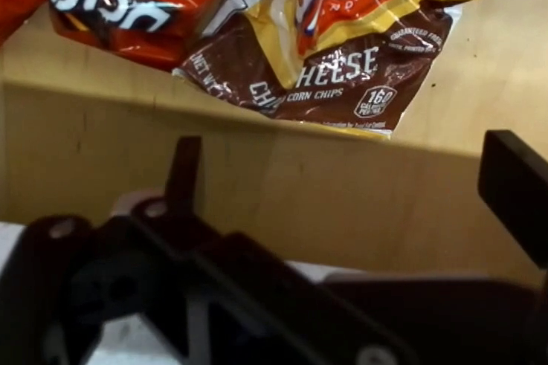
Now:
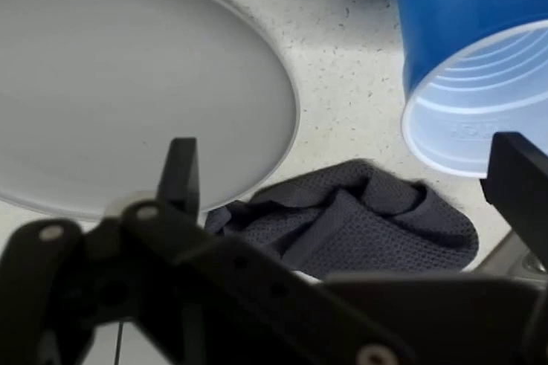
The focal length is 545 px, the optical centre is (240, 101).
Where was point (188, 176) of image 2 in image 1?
on the gripper
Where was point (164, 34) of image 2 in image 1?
out of view
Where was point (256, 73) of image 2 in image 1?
out of view
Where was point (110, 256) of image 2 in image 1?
on the gripper
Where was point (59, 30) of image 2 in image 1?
out of view
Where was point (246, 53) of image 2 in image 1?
out of view
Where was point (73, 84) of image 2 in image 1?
out of view
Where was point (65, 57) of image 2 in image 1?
out of view
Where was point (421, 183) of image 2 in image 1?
out of view
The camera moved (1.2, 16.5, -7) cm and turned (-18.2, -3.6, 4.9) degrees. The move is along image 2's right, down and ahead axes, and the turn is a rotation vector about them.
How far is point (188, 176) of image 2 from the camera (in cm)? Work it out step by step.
Same point in image 1: it moves with the camera, so can't triangulate
Estimated depth ≈ 13.4 cm
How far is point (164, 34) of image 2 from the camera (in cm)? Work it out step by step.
Same point in image 1: out of view, so can't triangulate
Estimated depth ≈ 32.5 cm
